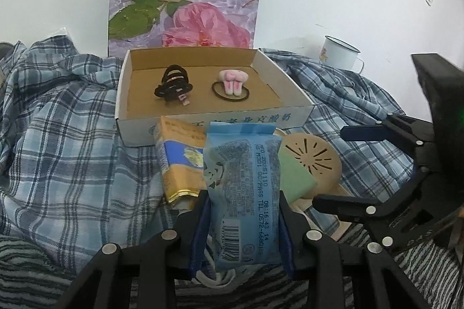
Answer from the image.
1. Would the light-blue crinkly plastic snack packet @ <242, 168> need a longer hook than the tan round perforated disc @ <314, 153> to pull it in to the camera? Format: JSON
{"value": "no"}
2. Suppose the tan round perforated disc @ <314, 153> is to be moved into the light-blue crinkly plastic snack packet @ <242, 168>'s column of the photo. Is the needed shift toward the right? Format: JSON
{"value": "no"}
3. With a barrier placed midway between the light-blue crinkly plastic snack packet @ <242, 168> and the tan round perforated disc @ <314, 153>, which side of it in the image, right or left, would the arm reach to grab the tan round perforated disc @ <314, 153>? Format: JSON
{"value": "right"}
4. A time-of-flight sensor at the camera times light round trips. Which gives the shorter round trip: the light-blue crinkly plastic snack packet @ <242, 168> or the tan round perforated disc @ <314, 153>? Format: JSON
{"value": "the light-blue crinkly plastic snack packet"}
